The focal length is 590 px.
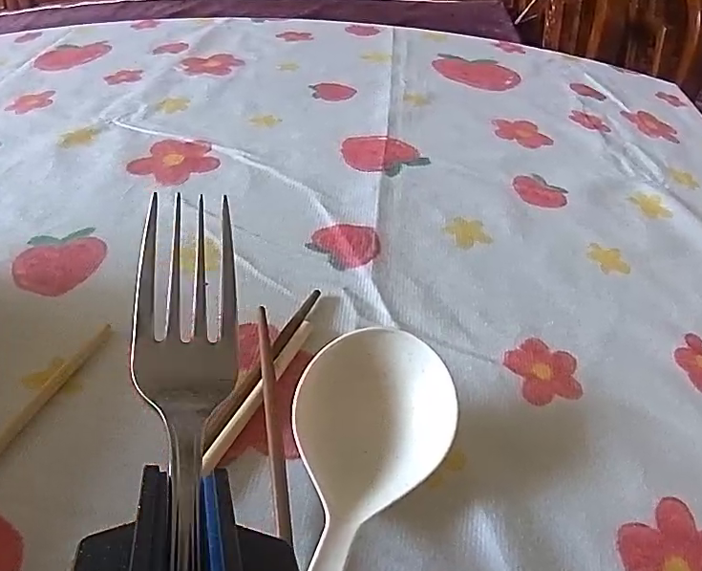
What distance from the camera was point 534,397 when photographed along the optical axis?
22.5 cm

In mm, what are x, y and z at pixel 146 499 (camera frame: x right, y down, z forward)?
(-36, 39, 98)

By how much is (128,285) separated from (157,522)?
18.1 cm

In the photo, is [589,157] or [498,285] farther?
[589,157]

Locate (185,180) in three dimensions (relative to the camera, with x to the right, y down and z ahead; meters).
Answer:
(-0.093, -0.061, 0.325)

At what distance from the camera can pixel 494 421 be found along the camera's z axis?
21.5 cm

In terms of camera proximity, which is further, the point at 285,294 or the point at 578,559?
the point at 285,294

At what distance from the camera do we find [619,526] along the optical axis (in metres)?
0.185

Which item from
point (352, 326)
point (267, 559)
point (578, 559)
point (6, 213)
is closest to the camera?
point (267, 559)

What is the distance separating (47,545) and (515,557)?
15.5cm

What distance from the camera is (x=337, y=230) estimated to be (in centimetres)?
29.6

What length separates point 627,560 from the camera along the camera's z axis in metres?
0.175

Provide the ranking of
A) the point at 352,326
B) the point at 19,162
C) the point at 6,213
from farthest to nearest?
1. the point at 19,162
2. the point at 6,213
3. the point at 352,326

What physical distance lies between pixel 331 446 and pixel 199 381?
6.9 cm

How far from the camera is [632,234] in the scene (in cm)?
32.1

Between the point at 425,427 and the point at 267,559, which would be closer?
the point at 267,559

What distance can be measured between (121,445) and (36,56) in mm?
500

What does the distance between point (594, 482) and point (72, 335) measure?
0.219 m

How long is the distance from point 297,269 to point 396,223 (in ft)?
0.210

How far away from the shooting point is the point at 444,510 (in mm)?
186

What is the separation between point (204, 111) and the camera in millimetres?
397

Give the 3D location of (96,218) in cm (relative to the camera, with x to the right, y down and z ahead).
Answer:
(-13.4, -3.8, 29.4)

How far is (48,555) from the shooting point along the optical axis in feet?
0.510
